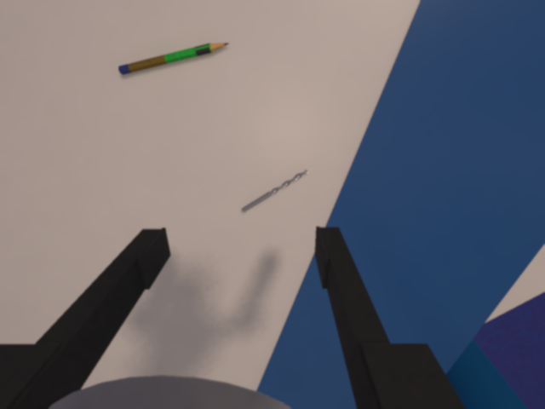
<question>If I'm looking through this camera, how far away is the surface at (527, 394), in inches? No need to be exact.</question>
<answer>52 in</answer>
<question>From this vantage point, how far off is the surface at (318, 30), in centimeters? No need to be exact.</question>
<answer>22 cm</answer>
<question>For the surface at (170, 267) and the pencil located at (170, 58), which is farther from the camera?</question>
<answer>the surface at (170, 267)</answer>
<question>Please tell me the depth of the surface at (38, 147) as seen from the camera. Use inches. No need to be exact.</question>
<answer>10 in</answer>
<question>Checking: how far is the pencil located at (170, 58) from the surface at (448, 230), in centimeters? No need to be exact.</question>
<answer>30 cm</answer>
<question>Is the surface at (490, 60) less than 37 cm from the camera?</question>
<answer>yes</answer>
